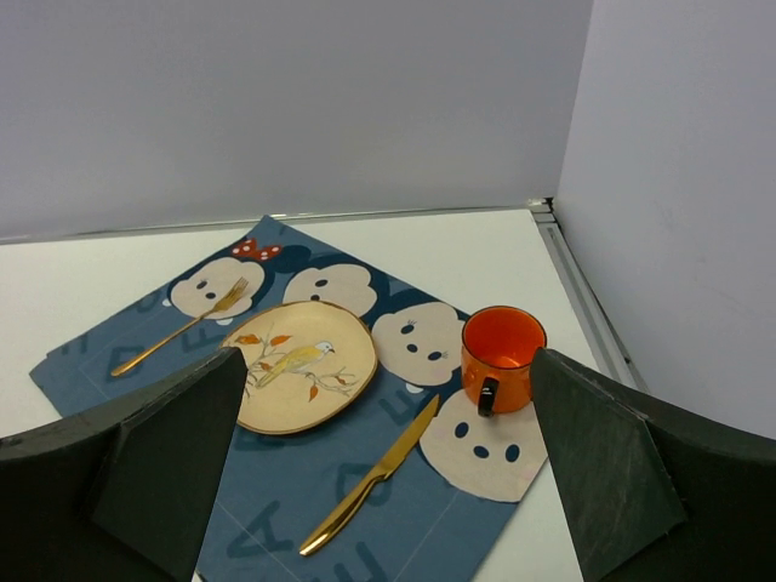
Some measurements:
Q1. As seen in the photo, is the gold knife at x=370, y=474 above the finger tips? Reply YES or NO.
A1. NO.

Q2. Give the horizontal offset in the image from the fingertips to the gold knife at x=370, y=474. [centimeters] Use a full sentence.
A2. The left/right displacement of the gold knife at x=370, y=474 relative to the tool tip is 1.4 cm to the left.

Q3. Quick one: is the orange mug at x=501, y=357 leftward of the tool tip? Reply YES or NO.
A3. NO

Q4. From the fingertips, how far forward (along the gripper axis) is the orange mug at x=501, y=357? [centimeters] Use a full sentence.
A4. The gripper's remaining advance to be level with the orange mug at x=501, y=357 is 22.4 cm.

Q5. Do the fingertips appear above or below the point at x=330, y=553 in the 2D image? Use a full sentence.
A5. In the 2D image, the fingertips are above the point at x=330, y=553.

